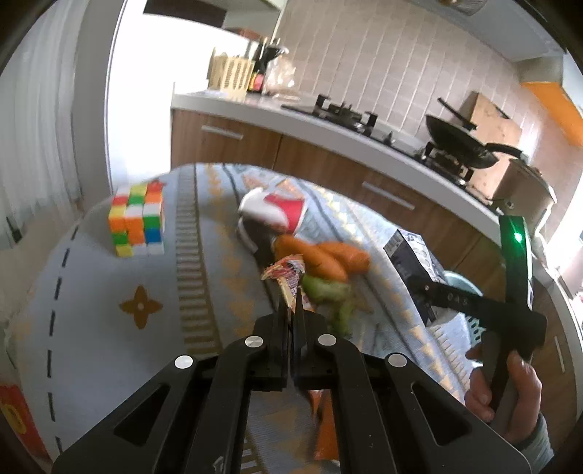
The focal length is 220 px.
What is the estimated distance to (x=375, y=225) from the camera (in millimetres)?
376

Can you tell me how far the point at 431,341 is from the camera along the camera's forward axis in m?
0.224

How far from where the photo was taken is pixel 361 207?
402 mm

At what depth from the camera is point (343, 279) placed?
0.776 ft

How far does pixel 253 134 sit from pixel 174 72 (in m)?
0.349

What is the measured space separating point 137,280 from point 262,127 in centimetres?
47.2

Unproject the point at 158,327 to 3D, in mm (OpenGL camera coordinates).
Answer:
(-112, -73, -155)

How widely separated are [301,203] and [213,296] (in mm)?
147

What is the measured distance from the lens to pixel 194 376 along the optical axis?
0.194 feet

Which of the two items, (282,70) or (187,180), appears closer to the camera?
(187,180)

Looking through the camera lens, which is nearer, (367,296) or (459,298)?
(459,298)

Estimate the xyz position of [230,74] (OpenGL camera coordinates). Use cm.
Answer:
(-21.5, 58.1, -60.2)

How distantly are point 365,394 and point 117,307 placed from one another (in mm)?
204

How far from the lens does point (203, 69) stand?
1.817 ft

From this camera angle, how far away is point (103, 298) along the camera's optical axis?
148 millimetres

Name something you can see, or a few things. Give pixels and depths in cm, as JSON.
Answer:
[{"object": "orange snack wrapper", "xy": [288, 277], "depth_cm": 11.9}]

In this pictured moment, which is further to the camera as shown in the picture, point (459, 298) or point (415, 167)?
point (415, 167)

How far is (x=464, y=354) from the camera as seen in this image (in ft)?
0.719
